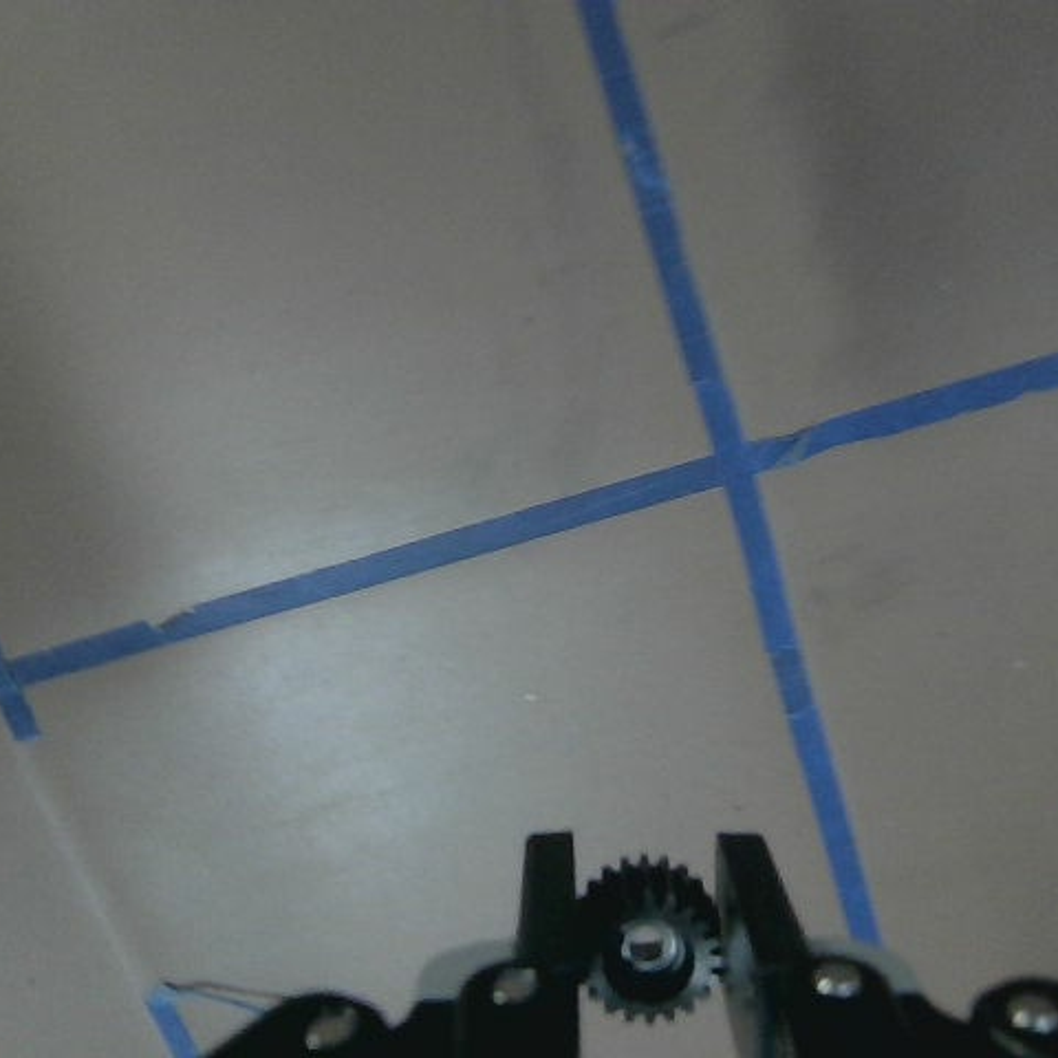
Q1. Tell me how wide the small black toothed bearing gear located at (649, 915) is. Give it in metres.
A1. Roughly 0.017m.

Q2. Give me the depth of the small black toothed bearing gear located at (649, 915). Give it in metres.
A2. Roughly 0.138m.

